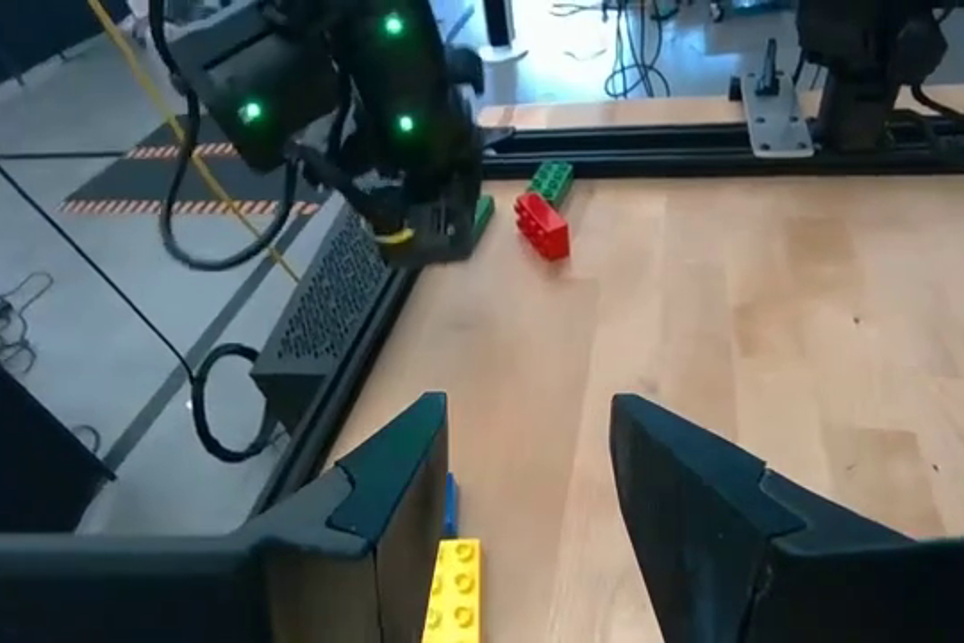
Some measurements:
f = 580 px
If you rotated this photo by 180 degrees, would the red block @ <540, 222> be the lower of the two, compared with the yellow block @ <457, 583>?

Yes

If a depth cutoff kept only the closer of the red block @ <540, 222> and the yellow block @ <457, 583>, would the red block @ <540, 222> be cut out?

Yes

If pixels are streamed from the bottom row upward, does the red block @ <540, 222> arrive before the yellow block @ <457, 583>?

No

